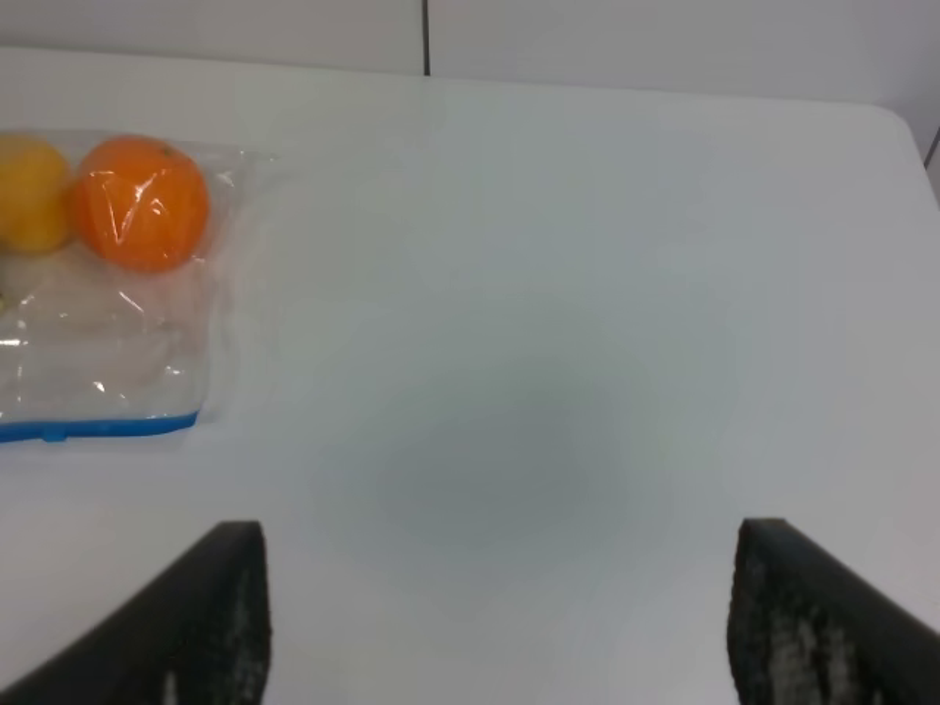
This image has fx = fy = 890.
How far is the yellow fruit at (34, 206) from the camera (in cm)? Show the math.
Real span ≈ 6.4 cm
Opposite edges: (34, 138), (34, 253)
Apparent span = 253 - 138 = 115 px
Distance = focal length * real span / apparent span = 890 * 6.4 / 115 = 49.5 cm
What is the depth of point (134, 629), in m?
0.09
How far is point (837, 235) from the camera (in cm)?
56.8
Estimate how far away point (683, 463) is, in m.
0.45
